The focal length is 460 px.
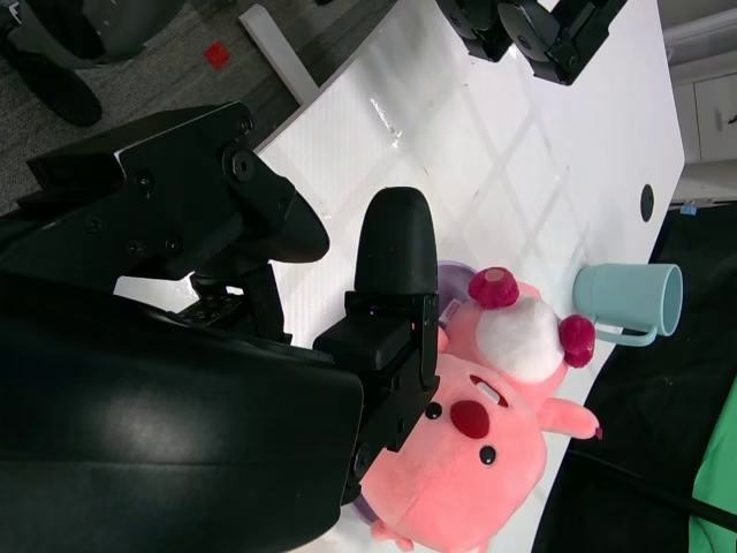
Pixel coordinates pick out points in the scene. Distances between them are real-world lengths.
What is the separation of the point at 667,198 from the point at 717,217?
0.389 m

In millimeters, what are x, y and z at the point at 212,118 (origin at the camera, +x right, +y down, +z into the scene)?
(-31, -32, 89)

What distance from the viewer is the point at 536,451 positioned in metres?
0.289

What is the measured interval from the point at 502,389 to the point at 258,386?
25.2 cm

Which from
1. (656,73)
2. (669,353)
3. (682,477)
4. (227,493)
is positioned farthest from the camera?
(669,353)

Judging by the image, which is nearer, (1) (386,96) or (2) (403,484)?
(2) (403,484)

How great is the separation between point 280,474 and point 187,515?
0.017m

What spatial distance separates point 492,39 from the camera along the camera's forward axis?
294 millimetres

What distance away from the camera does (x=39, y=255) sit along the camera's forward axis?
2.53 inches

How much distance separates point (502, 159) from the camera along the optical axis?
0.433m

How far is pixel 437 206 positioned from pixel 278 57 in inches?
29.70

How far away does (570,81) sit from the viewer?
0.281m

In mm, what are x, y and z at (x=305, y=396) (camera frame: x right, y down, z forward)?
(-11, 20, 78)

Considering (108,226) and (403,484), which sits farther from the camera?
(403,484)

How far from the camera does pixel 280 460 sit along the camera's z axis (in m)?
0.074

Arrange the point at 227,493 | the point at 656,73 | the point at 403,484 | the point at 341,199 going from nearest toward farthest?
the point at 227,493 < the point at 403,484 < the point at 341,199 < the point at 656,73

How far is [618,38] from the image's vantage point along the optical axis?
1.938 ft

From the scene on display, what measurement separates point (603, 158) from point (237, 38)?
754 millimetres

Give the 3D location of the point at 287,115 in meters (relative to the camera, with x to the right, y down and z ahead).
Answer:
(-0.190, -0.370, 1.023)

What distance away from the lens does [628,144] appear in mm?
639

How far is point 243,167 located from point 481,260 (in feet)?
1.155

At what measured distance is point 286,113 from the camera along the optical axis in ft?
3.348
